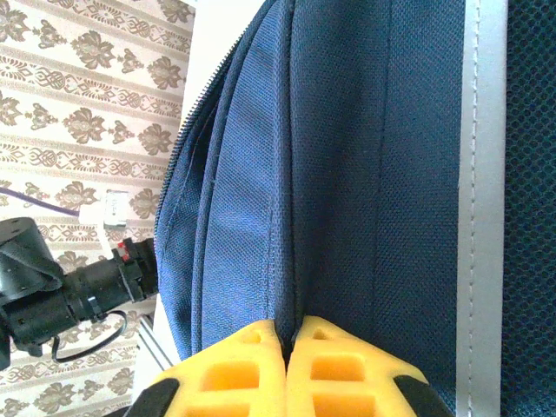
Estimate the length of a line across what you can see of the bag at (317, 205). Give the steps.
Real span ≈ 13.0 cm
Edges: (160, 203), (503, 208)
Span in the image = √((503 - 160)² + (208 - 203)²) = 343 px
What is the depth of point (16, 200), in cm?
59.4
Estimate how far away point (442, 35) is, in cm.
10.1
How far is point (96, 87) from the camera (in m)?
0.642
